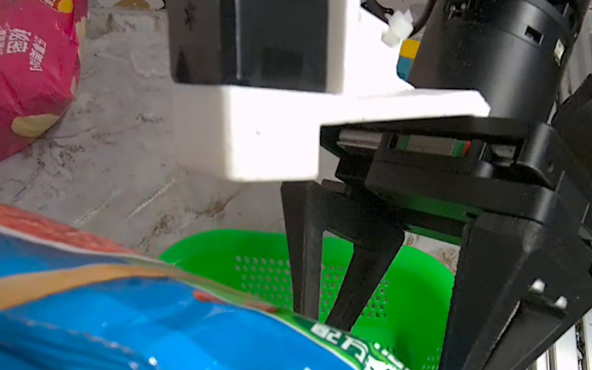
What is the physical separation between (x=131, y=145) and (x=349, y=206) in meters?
0.466

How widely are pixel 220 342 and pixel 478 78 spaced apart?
12.8 centimetres

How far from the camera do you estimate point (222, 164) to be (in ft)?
0.374

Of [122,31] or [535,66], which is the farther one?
[122,31]

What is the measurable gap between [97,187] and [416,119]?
49.7 centimetres

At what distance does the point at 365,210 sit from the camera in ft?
0.696

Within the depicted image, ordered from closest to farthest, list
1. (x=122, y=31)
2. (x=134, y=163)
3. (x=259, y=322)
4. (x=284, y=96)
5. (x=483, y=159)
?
(x=259, y=322), (x=284, y=96), (x=483, y=159), (x=134, y=163), (x=122, y=31)

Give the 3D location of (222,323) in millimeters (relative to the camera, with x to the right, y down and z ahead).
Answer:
(-13, 23, 88)

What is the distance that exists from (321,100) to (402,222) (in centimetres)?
11.6

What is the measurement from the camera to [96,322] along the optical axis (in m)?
0.079

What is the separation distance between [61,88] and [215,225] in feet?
0.640

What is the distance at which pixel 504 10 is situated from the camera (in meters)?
0.171

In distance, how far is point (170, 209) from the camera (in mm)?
567

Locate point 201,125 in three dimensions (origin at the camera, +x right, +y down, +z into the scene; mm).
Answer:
(-20, -11, 121)

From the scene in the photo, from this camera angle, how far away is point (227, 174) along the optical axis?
113 millimetres

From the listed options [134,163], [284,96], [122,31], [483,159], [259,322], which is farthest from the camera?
[122,31]

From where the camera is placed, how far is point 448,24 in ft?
0.614

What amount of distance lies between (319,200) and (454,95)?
0.069 meters

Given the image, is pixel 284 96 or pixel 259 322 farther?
pixel 284 96

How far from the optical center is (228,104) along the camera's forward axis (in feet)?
0.365

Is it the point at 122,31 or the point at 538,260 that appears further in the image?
the point at 122,31

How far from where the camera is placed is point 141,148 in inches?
24.39

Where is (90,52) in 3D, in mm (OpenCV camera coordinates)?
(-250, -147, 715)
